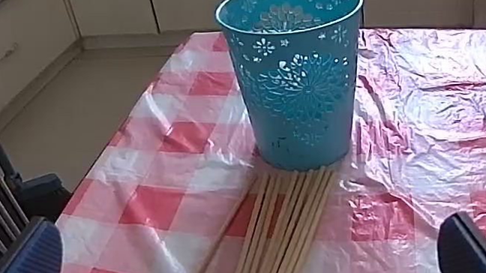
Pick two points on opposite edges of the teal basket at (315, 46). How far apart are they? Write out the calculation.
Physical size ≈ 10.9 cm
Edges: (235, 75), (355, 75)
Apparent size = 355 - 235 = 120 px
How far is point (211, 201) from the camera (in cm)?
44.1
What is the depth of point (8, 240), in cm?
64.0
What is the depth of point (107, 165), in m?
0.507
